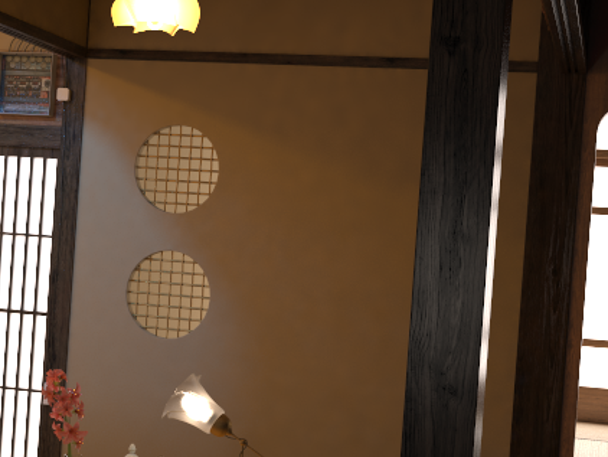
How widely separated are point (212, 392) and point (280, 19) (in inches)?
69.8

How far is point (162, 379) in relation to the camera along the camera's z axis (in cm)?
604

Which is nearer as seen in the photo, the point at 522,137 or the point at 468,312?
the point at 468,312

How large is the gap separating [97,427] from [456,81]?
4.58 m

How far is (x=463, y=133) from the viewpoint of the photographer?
1.85 m

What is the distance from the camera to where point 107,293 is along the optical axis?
6.12 meters

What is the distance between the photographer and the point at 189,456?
600 centimetres

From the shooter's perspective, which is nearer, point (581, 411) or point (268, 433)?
point (268, 433)

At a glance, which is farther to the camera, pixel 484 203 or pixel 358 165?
pixel 358 165

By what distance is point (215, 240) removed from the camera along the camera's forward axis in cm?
601

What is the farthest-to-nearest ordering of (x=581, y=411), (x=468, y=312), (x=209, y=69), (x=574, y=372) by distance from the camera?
(x=581, y=411)
(x=209, y=69)
(x=574, y=372)
(x=468, y=312)

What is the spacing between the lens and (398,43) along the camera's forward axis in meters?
5.83

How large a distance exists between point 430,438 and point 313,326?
13.3 ft

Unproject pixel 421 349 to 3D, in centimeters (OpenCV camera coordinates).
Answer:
(17, 18, 185)

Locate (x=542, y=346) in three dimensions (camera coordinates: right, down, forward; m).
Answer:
(1.05, 0.52, 5.63)

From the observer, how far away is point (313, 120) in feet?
19.4

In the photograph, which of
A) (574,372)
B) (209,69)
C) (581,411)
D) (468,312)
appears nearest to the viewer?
(468,312)

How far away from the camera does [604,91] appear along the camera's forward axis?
561 centimetres

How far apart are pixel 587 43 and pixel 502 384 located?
60.5 inches

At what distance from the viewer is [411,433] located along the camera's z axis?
1.85 meters

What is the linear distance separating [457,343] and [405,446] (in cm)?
17

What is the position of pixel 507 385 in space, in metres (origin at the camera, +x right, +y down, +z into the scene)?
(0.90, 0.70, 5.66)

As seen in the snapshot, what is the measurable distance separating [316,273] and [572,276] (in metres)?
1.15
